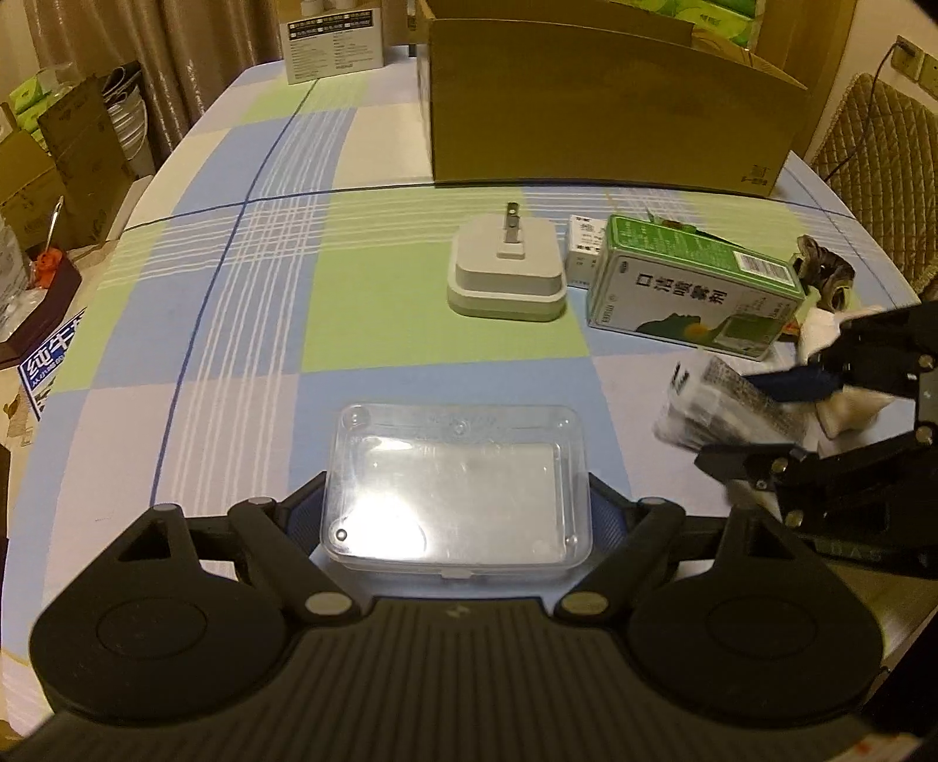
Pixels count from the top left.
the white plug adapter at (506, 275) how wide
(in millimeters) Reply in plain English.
Measured across, the white plug adapter at (506, 275) comes to 59 millimeters.
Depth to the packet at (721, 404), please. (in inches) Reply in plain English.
The range from the camera to the packet at (721, 404) is 6.5 inches.
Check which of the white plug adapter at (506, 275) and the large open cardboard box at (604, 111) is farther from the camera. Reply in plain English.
Seen from the camera, of the white plug adapter at (506, 275) and the large open cardboard box at (604, 111) the further one is the large open cardboard box.
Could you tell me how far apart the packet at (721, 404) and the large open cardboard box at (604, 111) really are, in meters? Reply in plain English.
The Euclidean distance from the packet at (721, 404) to the large open cardboard box at (604, 111) measures 0.220 meters.
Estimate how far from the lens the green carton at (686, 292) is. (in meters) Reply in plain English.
The green carton at (686, 292) has a depth from the camera of 0.193 meters.
